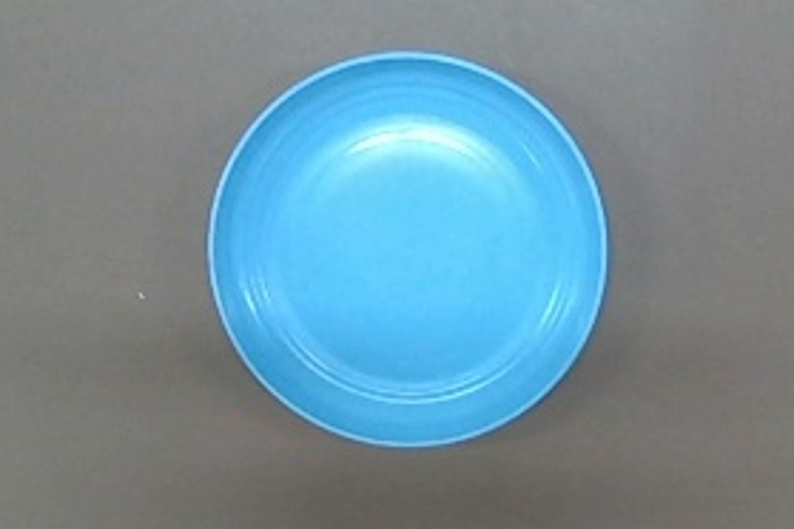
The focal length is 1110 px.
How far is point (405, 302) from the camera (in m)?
0.566
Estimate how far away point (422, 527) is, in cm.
59.3
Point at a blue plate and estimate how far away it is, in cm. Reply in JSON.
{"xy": [408, 288], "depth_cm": 56.5}
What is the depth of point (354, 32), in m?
0.550
